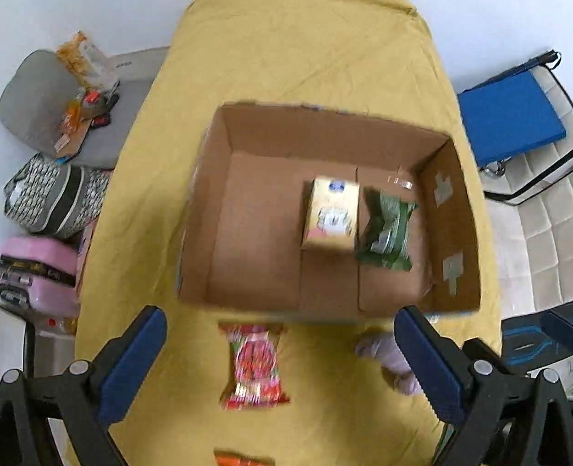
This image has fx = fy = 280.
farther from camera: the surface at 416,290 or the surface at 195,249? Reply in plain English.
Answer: I think the surface at 416,290.
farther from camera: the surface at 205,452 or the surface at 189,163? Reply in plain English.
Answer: I think the surface at 189,163.
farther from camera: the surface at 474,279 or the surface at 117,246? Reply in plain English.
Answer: I think the surface at 117,246.
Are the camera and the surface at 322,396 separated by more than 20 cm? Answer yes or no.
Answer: Yes
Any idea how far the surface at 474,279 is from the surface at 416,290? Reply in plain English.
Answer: I get 9.9 cm.
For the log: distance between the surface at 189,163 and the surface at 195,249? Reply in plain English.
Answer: 18.3 cm
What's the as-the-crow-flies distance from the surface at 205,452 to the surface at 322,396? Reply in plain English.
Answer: roughly 17.5 cm
